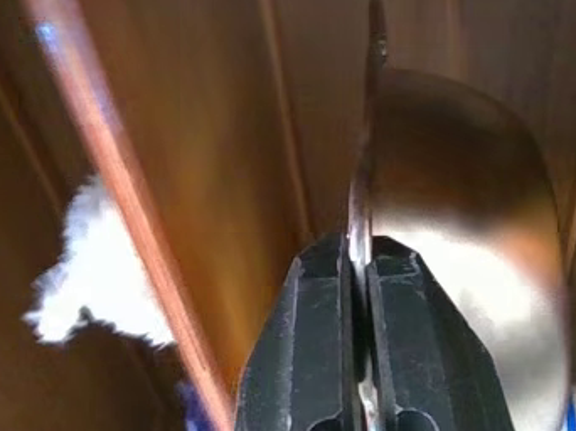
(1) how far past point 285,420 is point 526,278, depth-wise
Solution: 58 millimeters
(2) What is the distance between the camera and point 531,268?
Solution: 131 millimeters
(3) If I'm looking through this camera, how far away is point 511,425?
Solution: 74 millimeters
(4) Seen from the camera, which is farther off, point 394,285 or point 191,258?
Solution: point 191,258
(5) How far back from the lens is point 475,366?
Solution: 80 millimeters
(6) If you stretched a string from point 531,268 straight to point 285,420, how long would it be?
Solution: 77 millimeters
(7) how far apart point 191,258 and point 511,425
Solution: 154 millimeters
